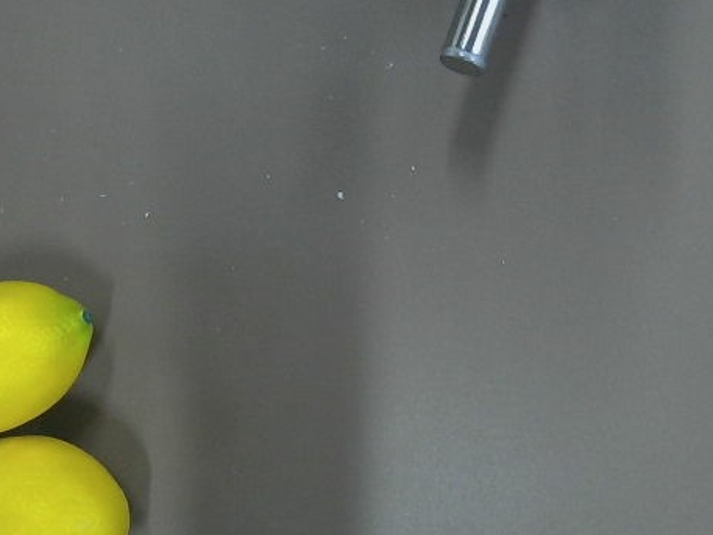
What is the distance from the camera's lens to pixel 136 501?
371 millimetres

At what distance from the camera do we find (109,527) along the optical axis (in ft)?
1.07

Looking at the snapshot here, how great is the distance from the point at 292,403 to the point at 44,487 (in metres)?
0.11

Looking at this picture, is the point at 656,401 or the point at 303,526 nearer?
the point at 656,401

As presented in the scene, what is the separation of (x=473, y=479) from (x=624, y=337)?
0.10m

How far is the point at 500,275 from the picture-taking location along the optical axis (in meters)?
0.34

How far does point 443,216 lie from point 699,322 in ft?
0.41

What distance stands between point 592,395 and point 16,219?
298 mm

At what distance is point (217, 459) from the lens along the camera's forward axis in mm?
364

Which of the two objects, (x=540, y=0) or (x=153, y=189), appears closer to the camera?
(x=540, y=0)

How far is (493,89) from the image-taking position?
0.33 metres

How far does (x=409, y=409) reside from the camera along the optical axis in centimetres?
34.9

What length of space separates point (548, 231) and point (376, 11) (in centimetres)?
13.2

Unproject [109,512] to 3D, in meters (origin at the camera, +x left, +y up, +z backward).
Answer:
(0.110, -0.110, -0.329)

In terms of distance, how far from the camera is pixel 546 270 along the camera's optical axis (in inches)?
13.21

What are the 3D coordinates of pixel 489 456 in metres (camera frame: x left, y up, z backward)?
(-0.063, -0.090, -0.345)

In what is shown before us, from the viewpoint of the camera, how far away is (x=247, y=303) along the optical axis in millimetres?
357

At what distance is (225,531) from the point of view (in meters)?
0.36

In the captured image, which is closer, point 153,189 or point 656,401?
point 656,401

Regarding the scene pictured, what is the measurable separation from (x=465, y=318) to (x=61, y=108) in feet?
0.75

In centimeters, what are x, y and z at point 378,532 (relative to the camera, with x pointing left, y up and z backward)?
(-1.1, -12.9, -35.5)
